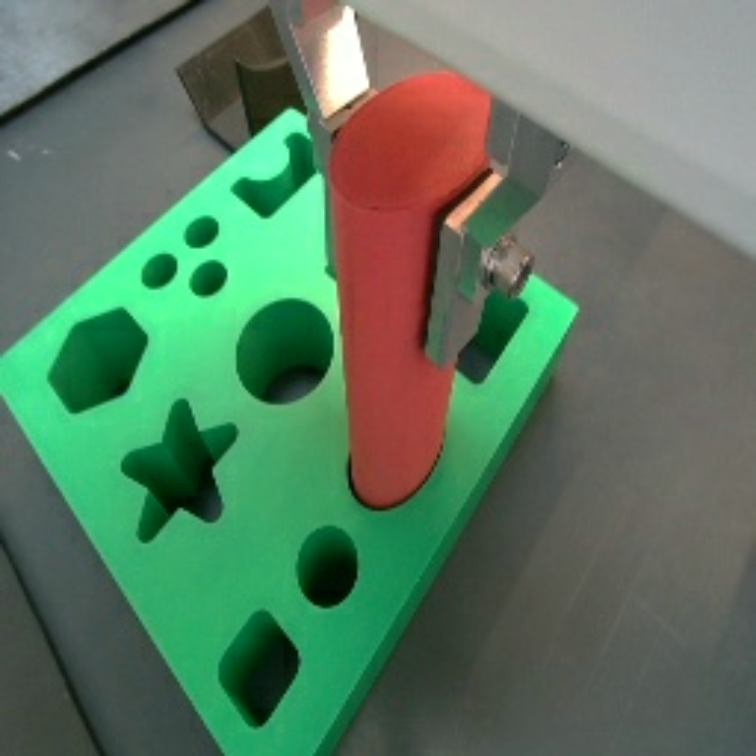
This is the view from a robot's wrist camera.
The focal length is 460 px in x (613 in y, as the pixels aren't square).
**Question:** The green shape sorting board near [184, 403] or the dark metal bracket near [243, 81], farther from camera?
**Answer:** The dark metal bracket

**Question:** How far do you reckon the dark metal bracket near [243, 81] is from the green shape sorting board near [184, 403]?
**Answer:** 19.6 cm

